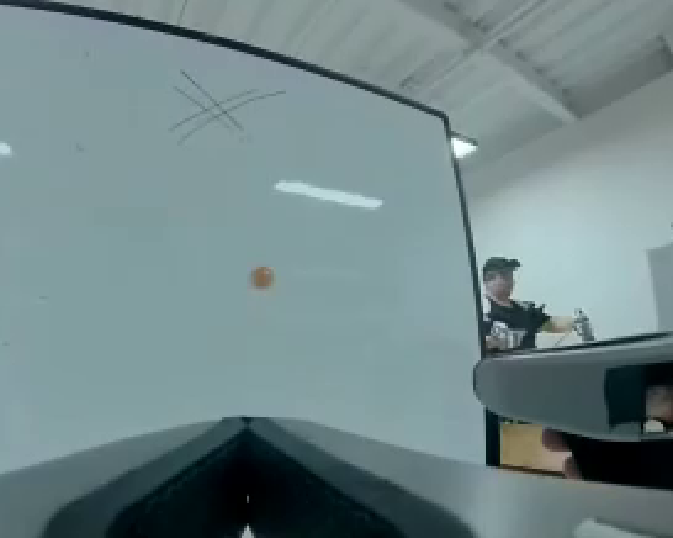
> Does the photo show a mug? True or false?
false
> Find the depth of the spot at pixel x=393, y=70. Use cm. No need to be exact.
271 cm
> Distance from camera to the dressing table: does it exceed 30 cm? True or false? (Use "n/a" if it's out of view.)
n/a
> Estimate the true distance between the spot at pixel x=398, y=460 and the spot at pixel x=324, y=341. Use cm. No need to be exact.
49 cm
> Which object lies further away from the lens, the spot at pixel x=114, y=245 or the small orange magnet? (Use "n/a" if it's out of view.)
the small orange magnet
